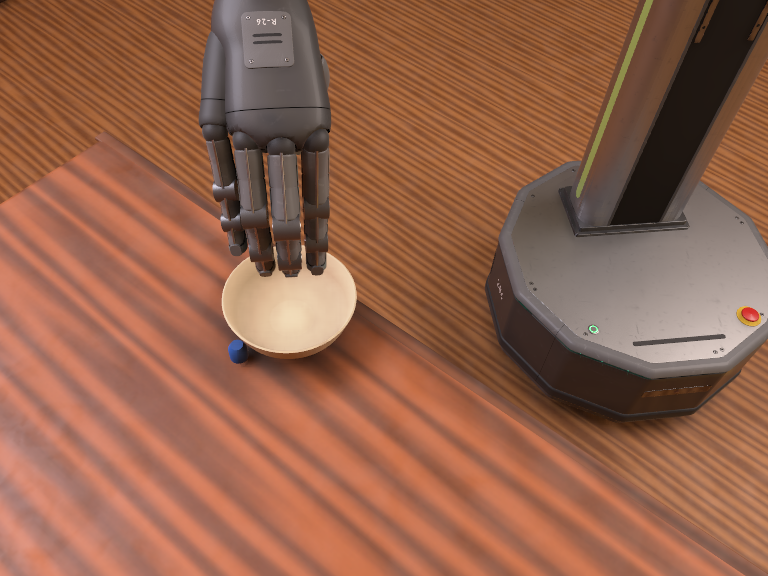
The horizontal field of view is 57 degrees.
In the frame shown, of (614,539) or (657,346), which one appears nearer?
(614,539)

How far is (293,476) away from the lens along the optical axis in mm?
629

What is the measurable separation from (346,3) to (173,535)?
7.254 feet

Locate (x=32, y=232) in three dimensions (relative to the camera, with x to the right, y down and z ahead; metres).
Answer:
(-0.386, -0.061, 0.783)

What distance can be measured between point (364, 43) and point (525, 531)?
6.552ft

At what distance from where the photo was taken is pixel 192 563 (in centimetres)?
58.2

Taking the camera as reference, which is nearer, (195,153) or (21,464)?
(21,464)

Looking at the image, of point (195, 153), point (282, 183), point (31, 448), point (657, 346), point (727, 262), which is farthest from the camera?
point (195, 153)

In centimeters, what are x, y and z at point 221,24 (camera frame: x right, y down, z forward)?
(-11.3, -18.4, 49.6)

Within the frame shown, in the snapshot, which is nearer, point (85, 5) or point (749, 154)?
point (749, 154)

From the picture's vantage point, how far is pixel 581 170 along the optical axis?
58.15 inches

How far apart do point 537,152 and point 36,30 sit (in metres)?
1.64

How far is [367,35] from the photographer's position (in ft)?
7.71

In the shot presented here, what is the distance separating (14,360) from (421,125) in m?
1.58

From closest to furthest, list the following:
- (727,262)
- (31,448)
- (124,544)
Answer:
(124,544) < (31,448) < (727,262)

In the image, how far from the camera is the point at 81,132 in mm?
2014

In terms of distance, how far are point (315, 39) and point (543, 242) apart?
3.493 ft

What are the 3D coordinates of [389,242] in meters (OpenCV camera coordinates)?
(0.014, -0.116, 1.819)

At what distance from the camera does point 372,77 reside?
222.0cm

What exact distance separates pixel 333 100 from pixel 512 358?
1.02m

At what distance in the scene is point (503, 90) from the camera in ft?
7.25

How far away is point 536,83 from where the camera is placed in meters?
2.24

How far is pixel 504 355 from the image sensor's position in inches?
64.23
